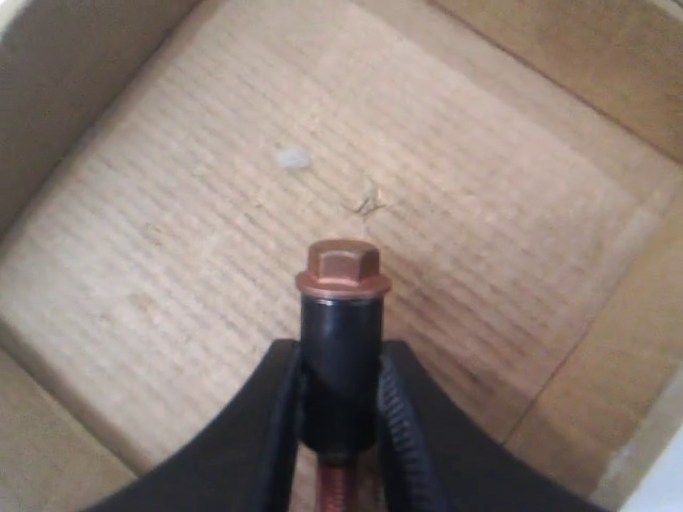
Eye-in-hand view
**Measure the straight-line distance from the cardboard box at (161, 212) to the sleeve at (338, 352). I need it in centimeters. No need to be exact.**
Around 8 centimeters.

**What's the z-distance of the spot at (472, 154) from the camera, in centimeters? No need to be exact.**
About 14 centimeters from the camera.

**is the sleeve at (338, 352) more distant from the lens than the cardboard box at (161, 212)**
no

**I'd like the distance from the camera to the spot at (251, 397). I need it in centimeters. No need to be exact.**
It's roughly 9 centimeters from the lens.

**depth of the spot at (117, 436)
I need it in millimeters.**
Roughly 142 millimeters from the viewpoint.

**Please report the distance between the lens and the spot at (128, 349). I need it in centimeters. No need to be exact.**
That's 15 centimeters.

